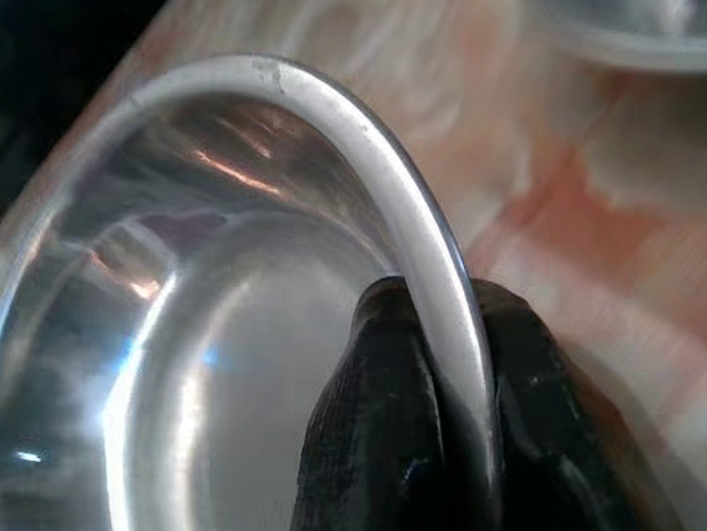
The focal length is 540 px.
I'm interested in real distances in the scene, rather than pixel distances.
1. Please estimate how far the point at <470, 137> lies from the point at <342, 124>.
0.105 meters.
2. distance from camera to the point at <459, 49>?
0.208 meters.
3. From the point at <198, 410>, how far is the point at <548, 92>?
0.146 meters.
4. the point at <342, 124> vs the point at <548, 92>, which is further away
The point at <548, 92>.
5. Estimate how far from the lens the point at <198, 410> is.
0.163 meters.
